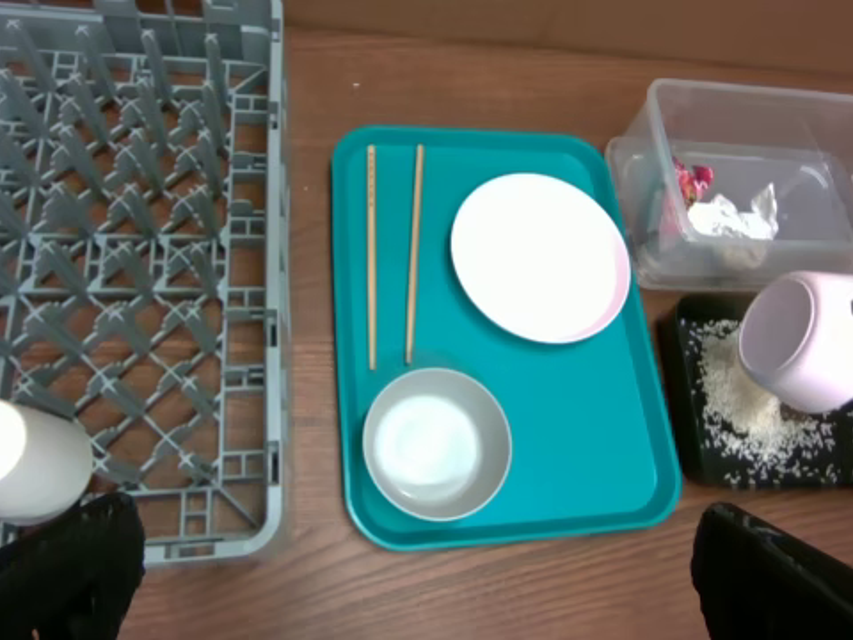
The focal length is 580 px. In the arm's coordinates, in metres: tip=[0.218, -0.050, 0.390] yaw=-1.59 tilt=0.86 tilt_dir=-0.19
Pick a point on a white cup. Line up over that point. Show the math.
White cup: at (813, 349)
Where the gripper would land: (316, 549)
Error right in the picture ≈ 0.346 m
Error up in the picture ≈ 0.142 m
Picture right, in the arm's axes = (cos(yaw), sin(yaw)) = (cos(-1.59), sin(-1.59)) = (-0.019, -1.000)
Picture up, in the arm's axes = (-sin(yaw), cos(yaw)) = (1.000, -0.019)
Move = error right * picture right + error up * picture up = 0.346 * (-0.019, -1.000) + 0.142 * (1.000, -0.019) = (0.135, -0.349) m
Target = tip + move = (0.218, -0.050) + (0.135, -0.349) = (0.353, -0.399) m
Distance to move = sqrt(0.135^2 + (-0.349)^2) = 0.374 m
Lined up already (within 0.02 m)? 0.374 >= 0.02, so no
